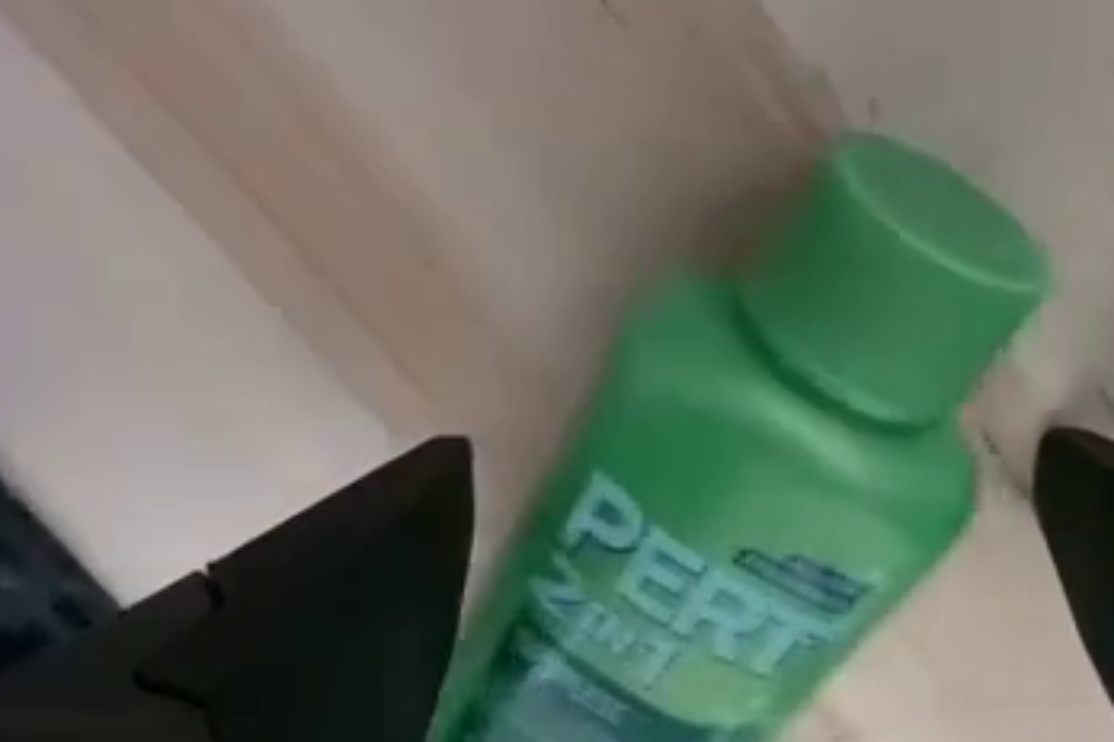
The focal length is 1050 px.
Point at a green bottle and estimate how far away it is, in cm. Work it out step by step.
Pixel: (712, 593)
Edge pixels: (588, 415), (850, 650)
Apparent size = √((850 - 588)² + (650 - 415)²) = 352 px
Physical size ≈ 3.1 cm
Distance = focal length × physical size / apparent size = 1050 × 3.1 / 352 = 9.2 cm
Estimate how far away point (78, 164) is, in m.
0.113
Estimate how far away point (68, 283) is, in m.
0.121
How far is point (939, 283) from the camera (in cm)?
7.9
